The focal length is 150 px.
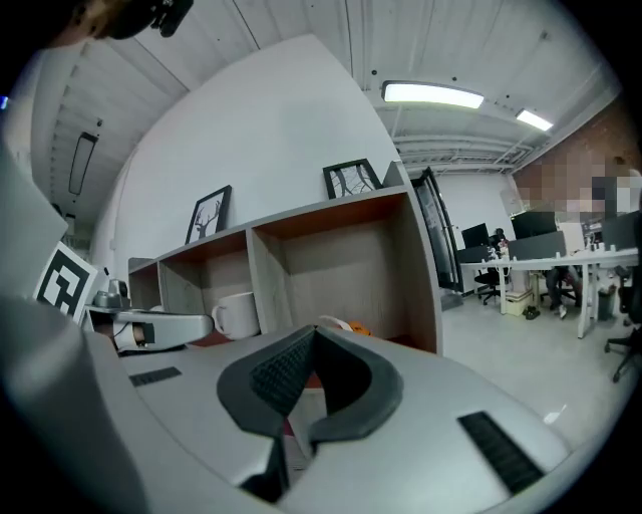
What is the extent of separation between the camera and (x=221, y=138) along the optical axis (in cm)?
45.3

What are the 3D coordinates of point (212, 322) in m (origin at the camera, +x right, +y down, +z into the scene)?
(-0.120, 0.079, 0.142)

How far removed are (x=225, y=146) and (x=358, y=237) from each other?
1.885ft

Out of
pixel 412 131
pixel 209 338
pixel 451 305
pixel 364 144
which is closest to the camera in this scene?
pixel 209 338

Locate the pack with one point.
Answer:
(344, 325)

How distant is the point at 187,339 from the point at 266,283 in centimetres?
14.1

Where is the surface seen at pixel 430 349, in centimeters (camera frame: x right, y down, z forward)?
(17.2, 14.9, 17.8)

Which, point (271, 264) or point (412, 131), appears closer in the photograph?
point (271, 264)

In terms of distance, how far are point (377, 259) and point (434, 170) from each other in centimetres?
350.3

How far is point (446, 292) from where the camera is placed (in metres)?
2.26

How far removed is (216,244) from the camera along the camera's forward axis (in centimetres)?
27.2

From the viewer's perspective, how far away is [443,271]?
2279 millimetres

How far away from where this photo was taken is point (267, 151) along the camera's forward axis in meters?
0.39

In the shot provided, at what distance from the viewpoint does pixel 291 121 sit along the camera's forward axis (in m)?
0.39

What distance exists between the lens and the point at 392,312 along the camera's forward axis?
296 mm

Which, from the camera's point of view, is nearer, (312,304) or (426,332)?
(426,332)

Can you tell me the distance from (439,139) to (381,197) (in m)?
2.80

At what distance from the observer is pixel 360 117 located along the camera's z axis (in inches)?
13.80
